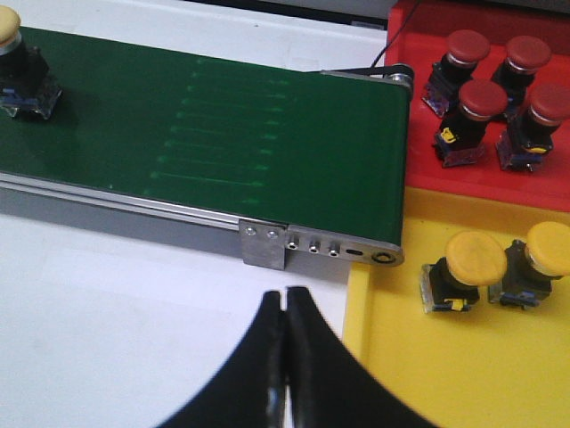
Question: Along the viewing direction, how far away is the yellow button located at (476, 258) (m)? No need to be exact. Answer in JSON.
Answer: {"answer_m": 0.28}

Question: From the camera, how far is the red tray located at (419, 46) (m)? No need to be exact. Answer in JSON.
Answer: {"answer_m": 0.50}

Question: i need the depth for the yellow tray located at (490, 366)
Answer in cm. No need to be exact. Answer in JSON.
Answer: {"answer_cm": 32}

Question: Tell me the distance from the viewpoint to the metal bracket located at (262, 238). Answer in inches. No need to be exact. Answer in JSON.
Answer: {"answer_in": 12}

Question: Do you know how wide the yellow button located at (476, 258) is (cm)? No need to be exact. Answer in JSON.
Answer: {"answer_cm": 4}

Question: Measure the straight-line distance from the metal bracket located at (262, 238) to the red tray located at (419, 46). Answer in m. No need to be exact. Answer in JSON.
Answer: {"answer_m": 0.32}

